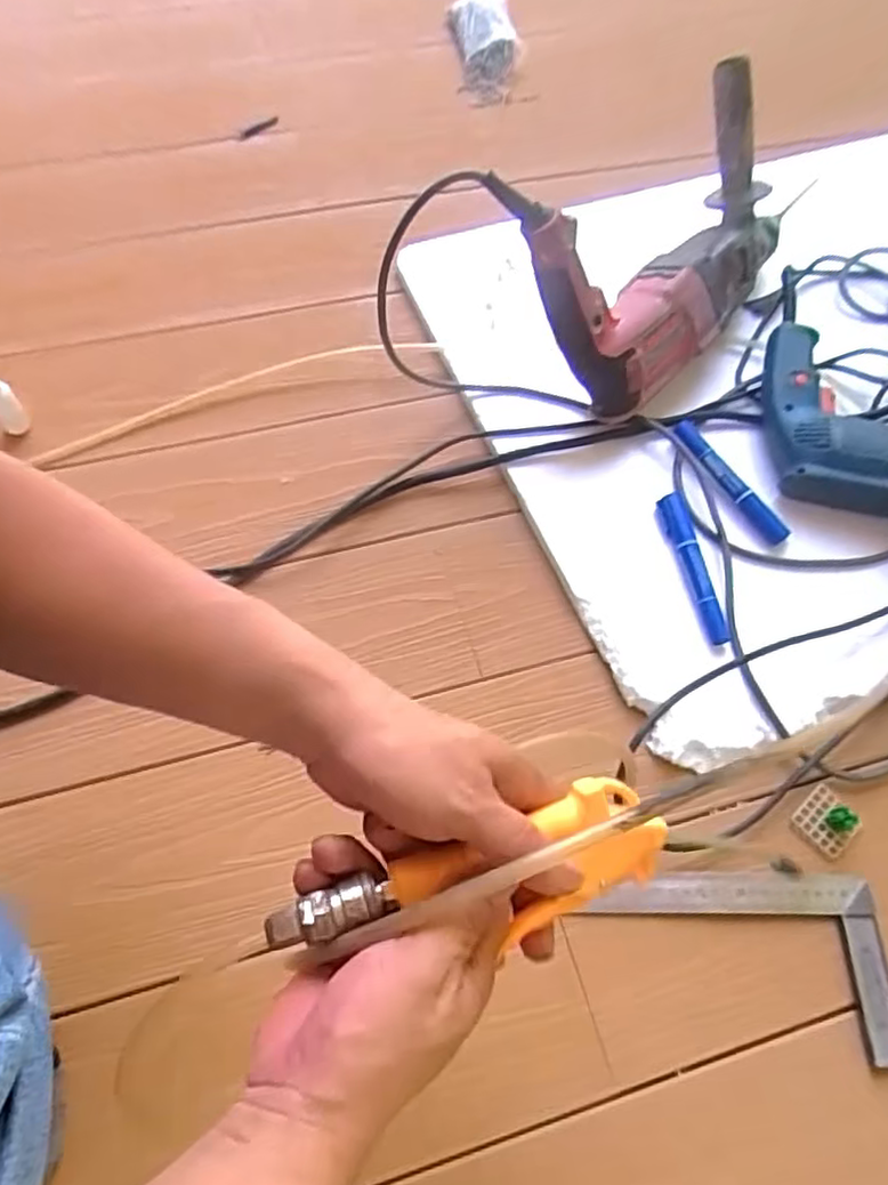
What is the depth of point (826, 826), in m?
0.581
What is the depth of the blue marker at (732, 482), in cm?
71.1
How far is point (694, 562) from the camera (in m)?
0.658
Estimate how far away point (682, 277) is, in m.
0.625
